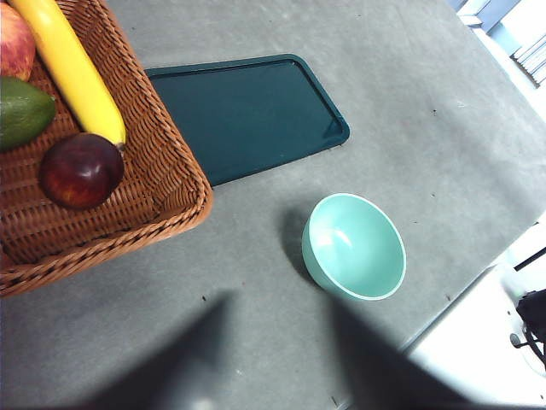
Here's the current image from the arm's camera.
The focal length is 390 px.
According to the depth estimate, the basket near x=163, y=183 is 37 cm from the camera.
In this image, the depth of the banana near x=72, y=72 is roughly 36 cm.
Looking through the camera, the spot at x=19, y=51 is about 33 cm away.
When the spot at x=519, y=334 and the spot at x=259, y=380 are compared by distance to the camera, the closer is the spot at x=259, y=380.
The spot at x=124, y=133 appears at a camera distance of 36 cm.
